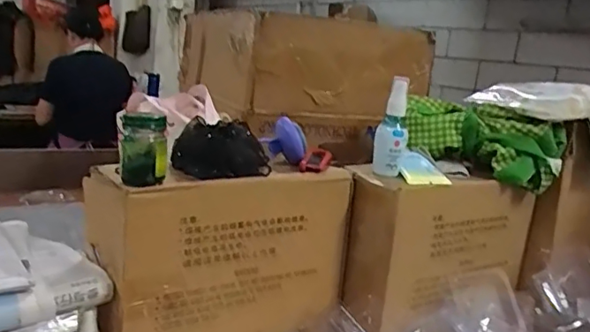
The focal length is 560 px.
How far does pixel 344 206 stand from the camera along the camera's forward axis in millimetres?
689

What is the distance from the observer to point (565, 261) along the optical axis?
0.80 m

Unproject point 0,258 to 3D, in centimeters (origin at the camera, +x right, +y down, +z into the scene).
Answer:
(-29.6, 9.3, 56.7)

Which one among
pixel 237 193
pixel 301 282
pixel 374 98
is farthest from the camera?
pixel 374 98

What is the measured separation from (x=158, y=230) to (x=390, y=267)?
0.28m

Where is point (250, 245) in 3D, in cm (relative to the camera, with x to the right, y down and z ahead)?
(-5.0, 8.9, 62.9)

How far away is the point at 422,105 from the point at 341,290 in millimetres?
295

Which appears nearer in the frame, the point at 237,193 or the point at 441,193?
the point at 237,193

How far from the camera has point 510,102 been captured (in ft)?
2.51

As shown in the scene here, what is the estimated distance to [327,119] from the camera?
91.3 cm

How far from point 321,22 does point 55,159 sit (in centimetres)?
90.5

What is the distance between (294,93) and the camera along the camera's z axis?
0.99 meters

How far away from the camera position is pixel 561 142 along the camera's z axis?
754mm

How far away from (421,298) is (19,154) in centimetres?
115.3

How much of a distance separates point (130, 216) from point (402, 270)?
1.074 feet

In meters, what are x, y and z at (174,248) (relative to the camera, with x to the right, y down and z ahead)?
(-0.122, 0.083, 0.569)

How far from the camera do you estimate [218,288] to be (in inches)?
24.44

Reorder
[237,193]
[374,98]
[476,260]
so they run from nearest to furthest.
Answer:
[237,193] < [476,260] < [374,98]

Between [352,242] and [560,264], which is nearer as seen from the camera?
[352,242]

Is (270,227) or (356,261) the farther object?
(356,261)

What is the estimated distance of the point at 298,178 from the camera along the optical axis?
648 mm

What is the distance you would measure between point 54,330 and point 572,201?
73.3 cm

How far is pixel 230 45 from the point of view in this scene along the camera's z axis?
111.7 cm
